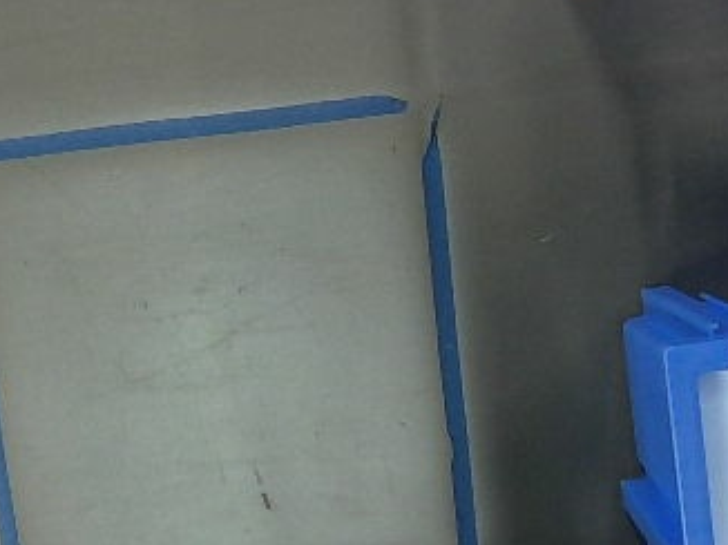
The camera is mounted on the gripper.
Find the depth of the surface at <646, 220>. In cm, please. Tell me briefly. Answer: The surface at <646, 220> sits 50.0 centimetres from the camera.
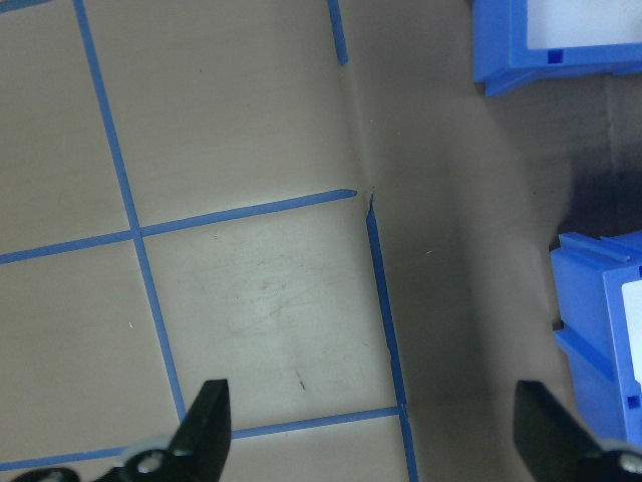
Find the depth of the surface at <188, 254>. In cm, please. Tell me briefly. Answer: The surface at <188, 254> sits 47.7 centimetres from the camera.
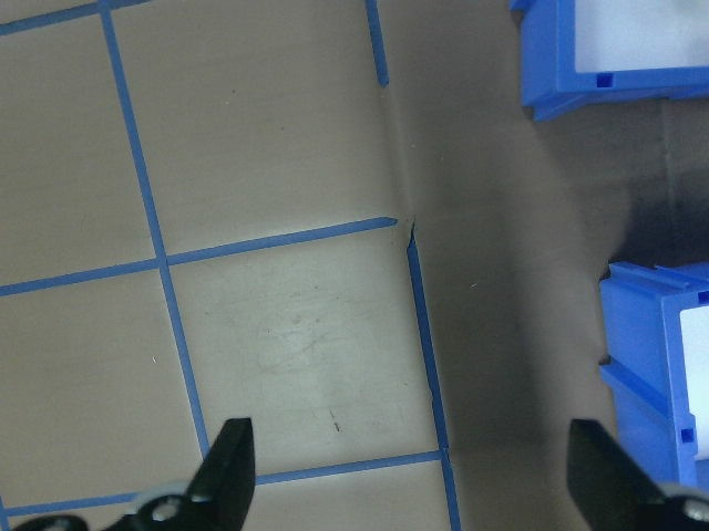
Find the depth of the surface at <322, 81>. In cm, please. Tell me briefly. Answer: The surface at <322, 81> sits 46.0 centimetres from the camera.
